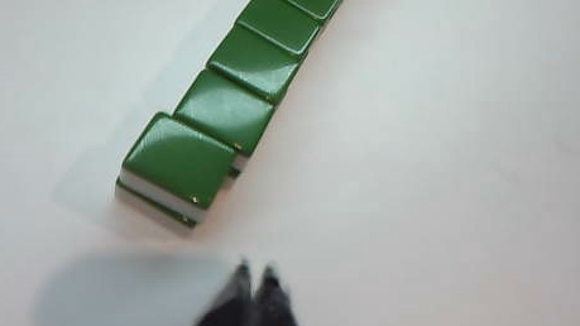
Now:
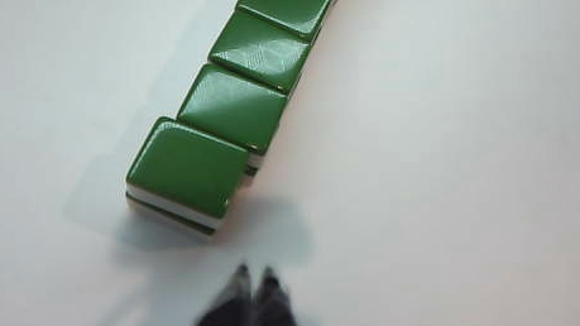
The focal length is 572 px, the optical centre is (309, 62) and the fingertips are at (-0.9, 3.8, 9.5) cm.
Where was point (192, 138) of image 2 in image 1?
[186, 134]
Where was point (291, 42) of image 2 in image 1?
[282, 59]
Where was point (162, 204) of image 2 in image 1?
[151, 192]
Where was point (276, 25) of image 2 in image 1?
[270, 43]
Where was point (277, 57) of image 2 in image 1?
[269, 71]
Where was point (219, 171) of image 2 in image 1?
[209, 166]
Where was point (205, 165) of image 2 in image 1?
[197, 159]
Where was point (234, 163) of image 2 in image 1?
[222, 161]
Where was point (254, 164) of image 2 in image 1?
[238, 166]
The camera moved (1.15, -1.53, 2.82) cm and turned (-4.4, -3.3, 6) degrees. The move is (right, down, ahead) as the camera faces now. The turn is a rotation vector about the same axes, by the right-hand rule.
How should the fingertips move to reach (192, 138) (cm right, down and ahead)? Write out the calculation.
In image 1: (186, 134)
Lens distortion: small
Without the rotation = (186, 134) rotated by (4.4, 3.3, -6) degrees = (227, 100)
Shift in y = 100 − 138 = -38 px
Pixels from centre = 100 − 62 = 38 px
Depth = (focal length × move down − pixels from centre × move ahead) / shift = (572 × (-1.53) − 38 × 2.82) / (-38) = (-875.16 − 107.16) / (-38) = -982.32 / (-38) = 25.9 cm
Right of the camera = (x − centre x) × depth / focal length = (192 − 309) × 25.9 / 572 = -5.3 cm
Down from the camera = (y − centre y) × depth / focal length = (138 − 62) × 25.9 / 572 = 3.4 cm
Offset = (right, down, depth) − fingertips = (-5.3, 3.4, 25.9) − (-0.9, 3.8, 9.5) = (-4.4, -0.4, 16.4) cm
Is that point where the fingertips would close? no
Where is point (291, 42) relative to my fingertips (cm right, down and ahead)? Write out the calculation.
In image 1: (282, 59)
Lens distortion: small
Without the rotation = (282, 59) rotated by (4.4, 3.3, -6) degrees = (312, 16)
Shift in y = 16 − 42 = -26 px
Pixels from centre = 16 − 62 = -46 px
Depth = (focal length × move down − pixels from centre × move ahead) / shift = (572 × (-1.53) − (-46) × 2.82) / (-26) = (-875.16 − (-129.72)) / (-26) = -745.44 / (-26) = 28.7 cm
Right of the camera = (x − centre x) × depth / focal length = (291 − 309) × 28.7 / 572 = -0.9 cm
Down from the camera = (y − centre y) × depth / focal length = (42 − 62) × 28.7 / 572 = -1.0 cm
Offset = (right, down, depth) − fingertips = (-0.9, -1.0, 28.7) − (-0.9, 3.8, 9.5) = (0.0, -4.8, 19.2) cm
Is that point where the fingertips would close? no
